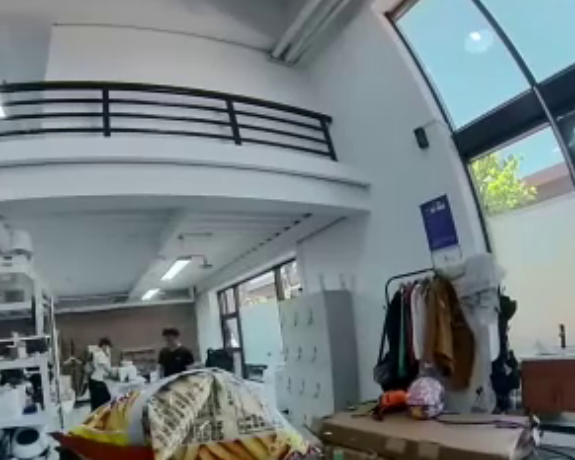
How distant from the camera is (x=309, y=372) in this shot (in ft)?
11.353

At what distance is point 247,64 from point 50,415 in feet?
14.414

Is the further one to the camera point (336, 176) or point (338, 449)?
point (336, 176)

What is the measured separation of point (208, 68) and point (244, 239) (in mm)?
2387

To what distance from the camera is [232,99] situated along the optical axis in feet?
10.671

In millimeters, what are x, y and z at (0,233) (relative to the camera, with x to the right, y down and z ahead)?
(-2798, -161, 2152)

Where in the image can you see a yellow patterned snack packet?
(192, 419)

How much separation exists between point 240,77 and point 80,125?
6.751 feet

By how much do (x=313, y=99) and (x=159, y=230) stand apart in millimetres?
2670

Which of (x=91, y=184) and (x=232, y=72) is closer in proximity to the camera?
(x=91, y=184)

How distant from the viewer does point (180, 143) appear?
2387mm

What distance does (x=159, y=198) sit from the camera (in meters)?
2.267

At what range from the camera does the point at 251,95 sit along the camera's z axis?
143.83 inches

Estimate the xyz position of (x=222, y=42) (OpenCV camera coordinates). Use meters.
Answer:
(-0.659, -2.476, 3.819)

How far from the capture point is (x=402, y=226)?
3.253 m

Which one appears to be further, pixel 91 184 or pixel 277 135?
pixel 277 135

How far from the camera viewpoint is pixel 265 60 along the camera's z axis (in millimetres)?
4107

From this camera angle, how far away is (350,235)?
12.396 feet
